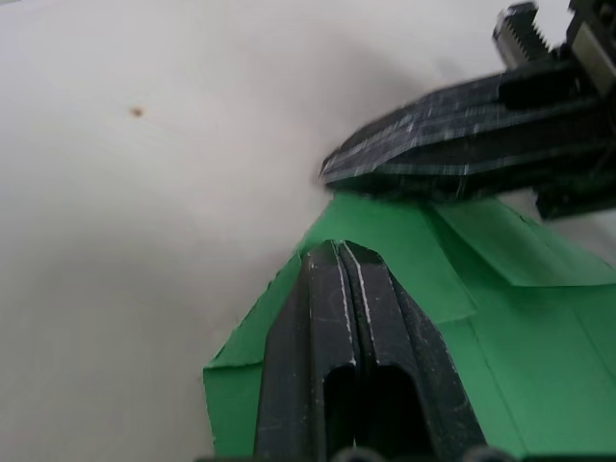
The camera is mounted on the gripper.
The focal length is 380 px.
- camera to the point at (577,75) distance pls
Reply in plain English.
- It's 10.3 cm away.
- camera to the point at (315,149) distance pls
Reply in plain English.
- It's 13.4 cm away.
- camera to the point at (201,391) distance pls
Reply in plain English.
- It's 8.8 cm away.
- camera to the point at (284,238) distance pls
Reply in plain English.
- It's 11.3 cm away.
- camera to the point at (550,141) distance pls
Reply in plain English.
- It's 9.4 cm away.
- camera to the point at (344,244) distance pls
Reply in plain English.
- It's 8.6 cm away.
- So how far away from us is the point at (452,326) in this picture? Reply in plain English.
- The depth is 10.3 cm.
